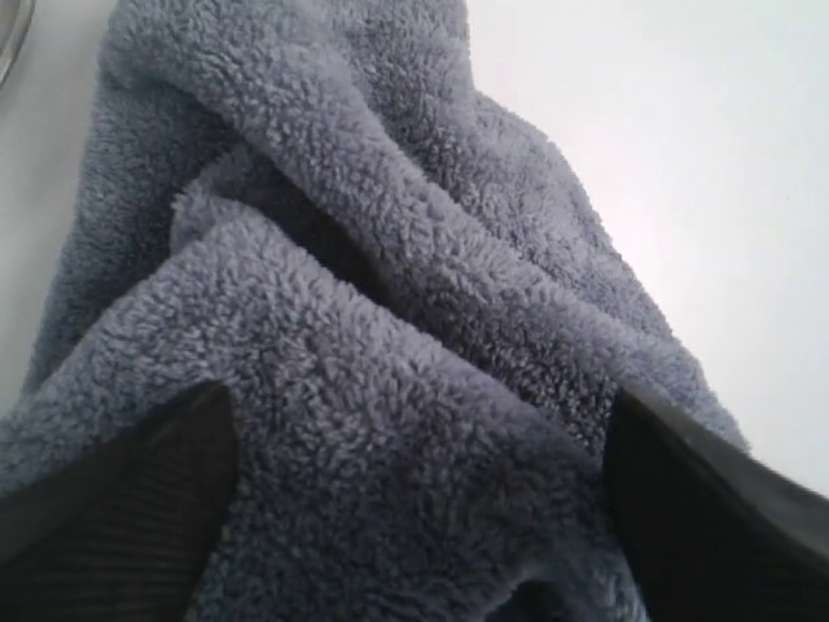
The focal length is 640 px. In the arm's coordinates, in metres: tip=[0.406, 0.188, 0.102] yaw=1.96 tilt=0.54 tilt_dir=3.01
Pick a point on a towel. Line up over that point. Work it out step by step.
Towel: pixel (317, 227)
Where the gripper would land: (421, 464)
Offset right in the picture ~ -0.016 m
Offset up in the picture ~ 0.050 m
Picture right, in the arm's axes = (cos(yaw), sin(yaw)) = (cos(1.96), sin(1.96)) = (-0.379, 0.925)
Picture up, in the arm's axes = (-sin(yaw), cos(yaw)) = (-0.925, -0.379)
Move = offset right * picture right + offset up * picture up = -0.016 * (-0.379, 0.925) + 0.050 * (-0.925, -0.379) = (-0.040, -0.034) m
Goal = tip + move = (0.406, 0.188) + (-0.040, -0.034) = (0.366, 0.154) m
Distance to move = sqrt((-0.040)**2 + (-0.034)**2) = 0.052 m
Lined up already (within 0.02 m)? 0.052 >= 0.02, so no
